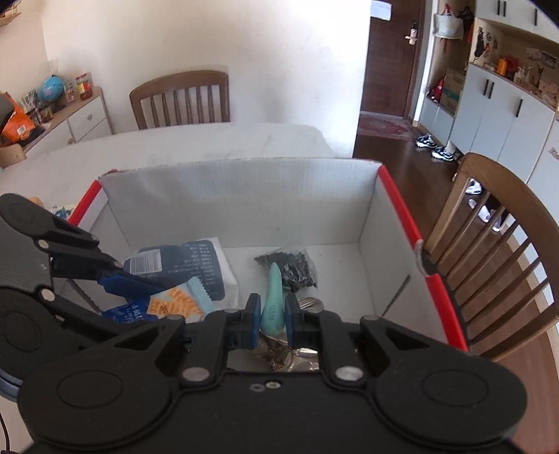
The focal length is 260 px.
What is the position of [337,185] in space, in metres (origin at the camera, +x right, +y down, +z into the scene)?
(0.059, -0.050, 0.234)

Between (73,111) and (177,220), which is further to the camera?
(73,111)

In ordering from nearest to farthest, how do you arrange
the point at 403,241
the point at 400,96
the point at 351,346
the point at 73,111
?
the point at 351,346
the point at 403,241
the point at 73,111
the point at 400,96

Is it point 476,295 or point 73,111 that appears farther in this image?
point 73,111

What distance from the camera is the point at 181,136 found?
50.1 centimetres

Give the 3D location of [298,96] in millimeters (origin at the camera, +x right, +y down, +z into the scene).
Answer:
(114, -652, 1066)

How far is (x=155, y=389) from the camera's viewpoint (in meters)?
0.047

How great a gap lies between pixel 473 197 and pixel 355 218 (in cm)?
196.6

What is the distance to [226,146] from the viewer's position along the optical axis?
462 millimetres

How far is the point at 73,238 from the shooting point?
0.131m

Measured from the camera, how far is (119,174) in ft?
0.695

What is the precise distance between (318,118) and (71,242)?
1.217m

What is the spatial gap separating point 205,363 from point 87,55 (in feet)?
4.912

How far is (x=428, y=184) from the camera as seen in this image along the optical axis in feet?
5.622

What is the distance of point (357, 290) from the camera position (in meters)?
0.252

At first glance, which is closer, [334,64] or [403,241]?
[403,241]

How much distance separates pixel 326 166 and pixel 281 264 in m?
0.102

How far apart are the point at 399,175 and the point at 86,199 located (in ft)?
6.497

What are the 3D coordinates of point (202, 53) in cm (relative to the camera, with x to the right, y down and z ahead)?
(-31.5, -81.2, 89.4)

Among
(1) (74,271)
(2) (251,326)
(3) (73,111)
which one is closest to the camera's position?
(2) (251,326)

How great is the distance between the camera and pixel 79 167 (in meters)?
0.452

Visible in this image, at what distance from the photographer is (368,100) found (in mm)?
2447

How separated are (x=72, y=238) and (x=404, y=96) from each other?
319.7cm
